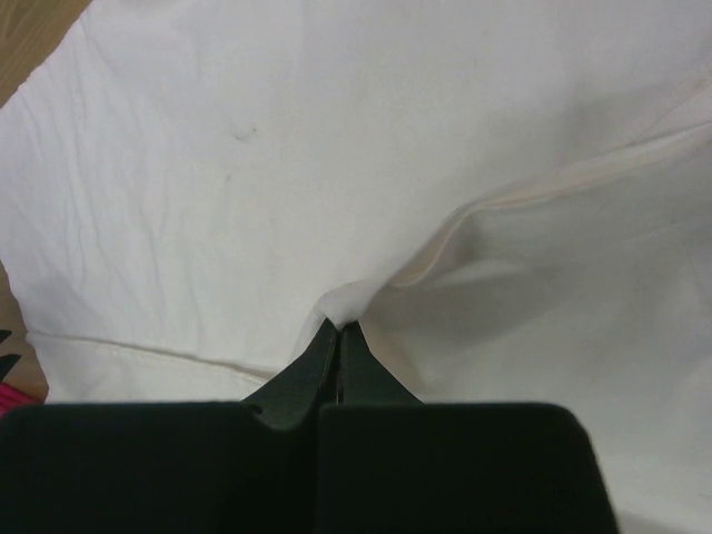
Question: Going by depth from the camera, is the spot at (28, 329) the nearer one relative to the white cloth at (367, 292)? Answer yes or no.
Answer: no

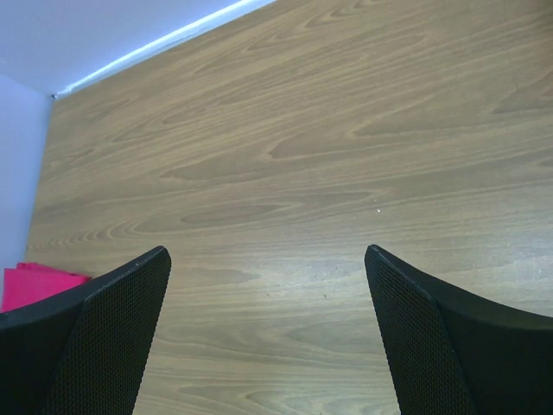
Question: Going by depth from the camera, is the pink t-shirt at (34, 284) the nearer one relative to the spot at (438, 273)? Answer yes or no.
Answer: no

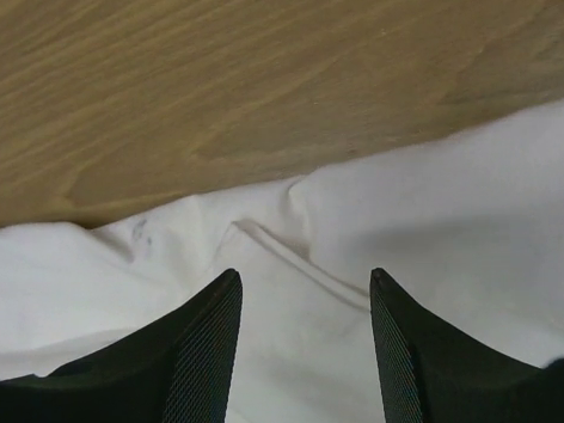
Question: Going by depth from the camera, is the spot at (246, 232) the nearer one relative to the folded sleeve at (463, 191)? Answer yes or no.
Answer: no

